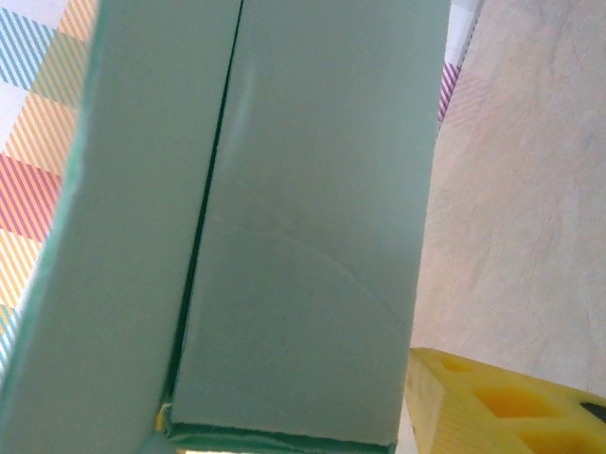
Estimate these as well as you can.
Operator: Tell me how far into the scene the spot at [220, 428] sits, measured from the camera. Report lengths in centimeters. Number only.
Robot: 6.9
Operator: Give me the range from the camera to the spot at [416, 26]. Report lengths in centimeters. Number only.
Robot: 7.8
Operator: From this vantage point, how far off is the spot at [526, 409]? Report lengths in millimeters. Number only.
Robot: 67
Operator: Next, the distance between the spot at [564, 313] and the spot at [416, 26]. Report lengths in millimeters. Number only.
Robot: 204
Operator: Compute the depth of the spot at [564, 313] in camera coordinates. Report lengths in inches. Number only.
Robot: 8.2
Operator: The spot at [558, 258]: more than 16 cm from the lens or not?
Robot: yes
